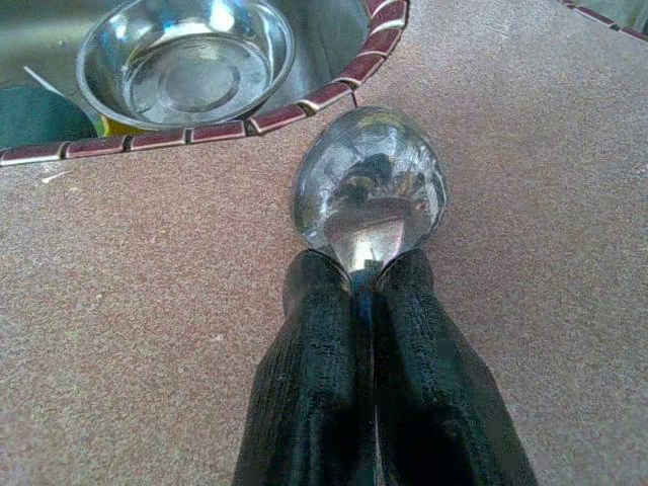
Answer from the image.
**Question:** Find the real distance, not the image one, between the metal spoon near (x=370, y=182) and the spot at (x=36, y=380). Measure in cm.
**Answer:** roughly 9.3 centimeters

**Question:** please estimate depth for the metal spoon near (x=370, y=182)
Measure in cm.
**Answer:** roughly 10.9 centimeters

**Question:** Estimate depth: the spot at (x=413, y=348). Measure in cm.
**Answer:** roughly 6.4 centimeters

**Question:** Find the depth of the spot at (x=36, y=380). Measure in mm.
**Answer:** roughly 93 millimeters

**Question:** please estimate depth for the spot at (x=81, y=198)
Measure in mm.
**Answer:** roughly 120 millimeters

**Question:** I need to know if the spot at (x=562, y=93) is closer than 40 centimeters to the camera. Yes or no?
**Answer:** yes

